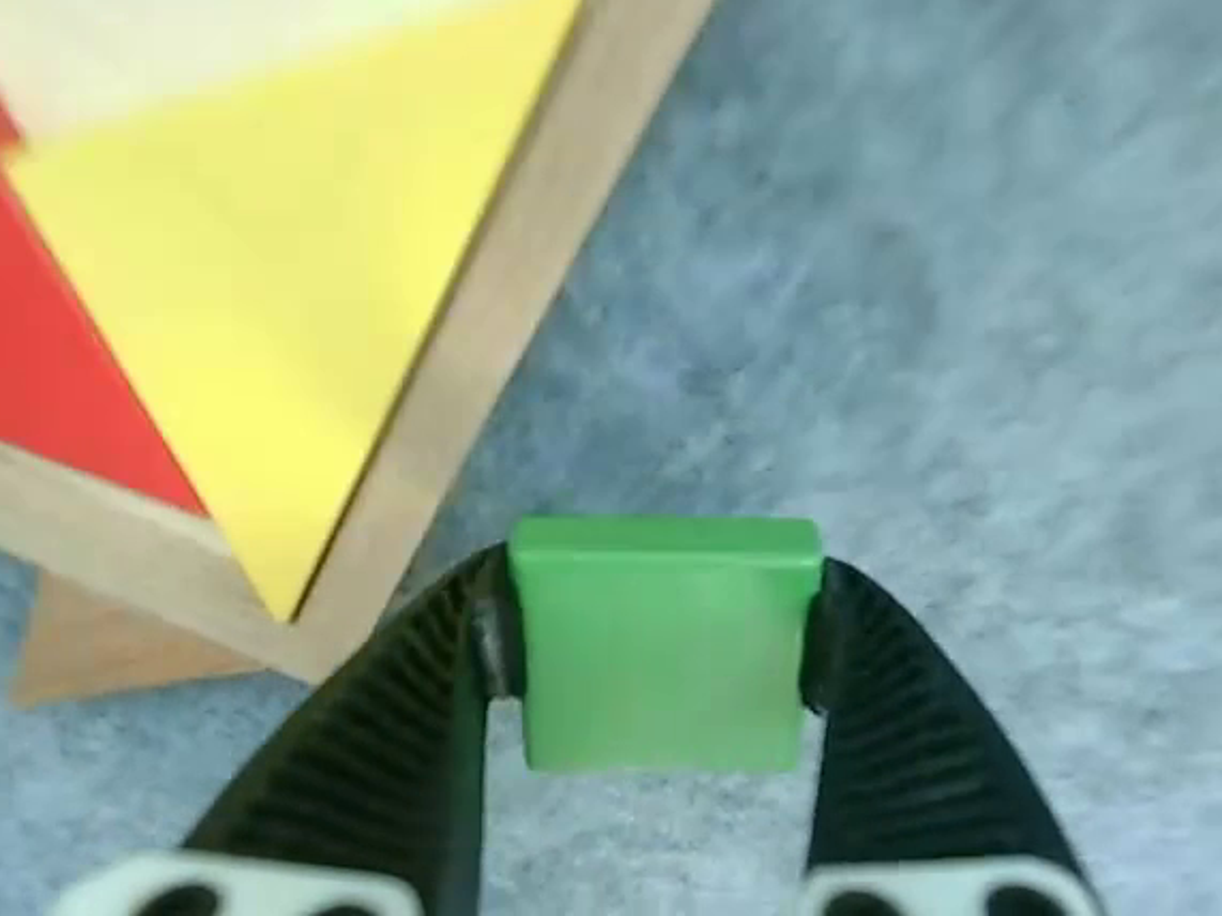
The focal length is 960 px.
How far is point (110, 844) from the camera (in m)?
0.181
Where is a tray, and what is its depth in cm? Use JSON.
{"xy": [568, 234], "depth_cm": 10.9}
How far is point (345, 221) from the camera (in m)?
0.109
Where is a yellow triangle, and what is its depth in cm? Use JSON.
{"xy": [281, 253], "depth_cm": 11.2}
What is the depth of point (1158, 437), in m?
0.128
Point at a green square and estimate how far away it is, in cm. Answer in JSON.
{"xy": [664, 670], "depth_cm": 11.9}
